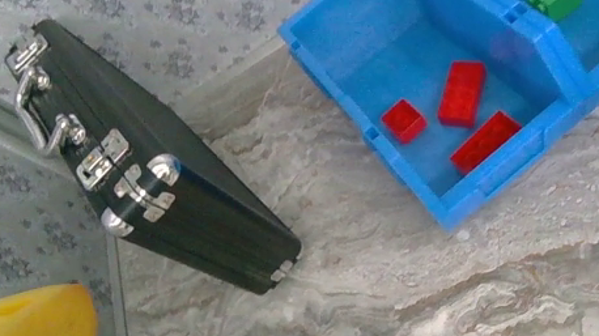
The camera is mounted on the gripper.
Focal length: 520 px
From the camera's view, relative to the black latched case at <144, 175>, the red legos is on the right.
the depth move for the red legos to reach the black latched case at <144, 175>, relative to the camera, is closer
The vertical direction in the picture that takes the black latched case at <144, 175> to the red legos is up.
